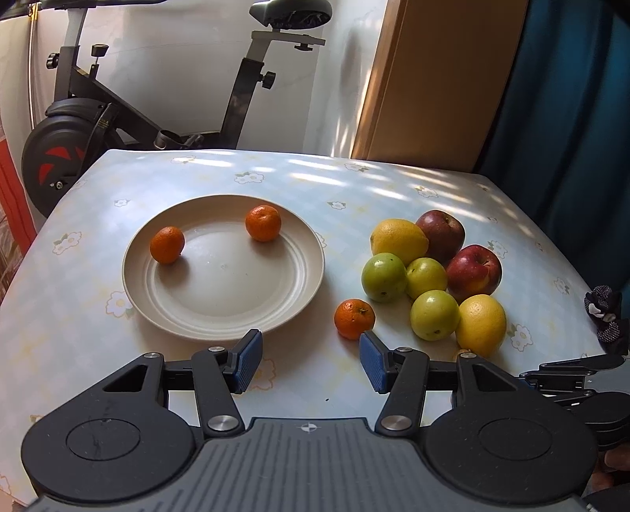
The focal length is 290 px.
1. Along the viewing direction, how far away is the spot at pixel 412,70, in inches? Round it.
Around 18 in
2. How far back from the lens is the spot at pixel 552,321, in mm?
Around 308 mm
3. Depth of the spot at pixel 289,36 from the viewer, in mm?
Around 618 mm
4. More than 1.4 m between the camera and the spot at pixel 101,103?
No
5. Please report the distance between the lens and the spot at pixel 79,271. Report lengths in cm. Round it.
Around 25 cm
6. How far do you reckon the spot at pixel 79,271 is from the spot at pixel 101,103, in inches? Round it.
Around 28 in
